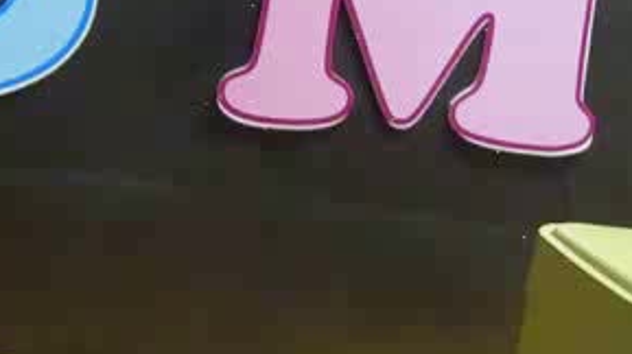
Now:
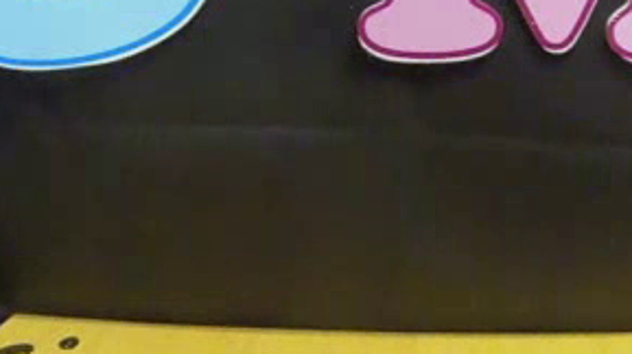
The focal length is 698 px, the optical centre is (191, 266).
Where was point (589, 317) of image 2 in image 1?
out of view
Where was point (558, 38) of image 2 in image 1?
[403, 114]
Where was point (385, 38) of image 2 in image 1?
[242, 102]
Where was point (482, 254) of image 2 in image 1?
[308, 306]
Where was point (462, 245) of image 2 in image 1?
[290, 297]
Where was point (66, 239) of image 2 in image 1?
out of view
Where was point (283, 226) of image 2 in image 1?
[121, 269]
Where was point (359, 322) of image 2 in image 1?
out of view
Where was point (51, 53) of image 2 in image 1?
out of view
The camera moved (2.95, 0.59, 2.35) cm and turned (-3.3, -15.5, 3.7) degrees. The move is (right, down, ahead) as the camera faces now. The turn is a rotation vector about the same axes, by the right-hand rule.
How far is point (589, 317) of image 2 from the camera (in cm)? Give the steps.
Same point in image 1: out of view, so can't triangulate
Depth by eye ≈ 62.3 cm
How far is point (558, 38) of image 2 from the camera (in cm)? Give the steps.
Same point in image 1: (403, 114)
Lens distortion: too large to triangulate
Depth by eye ≈ 48.0 cm
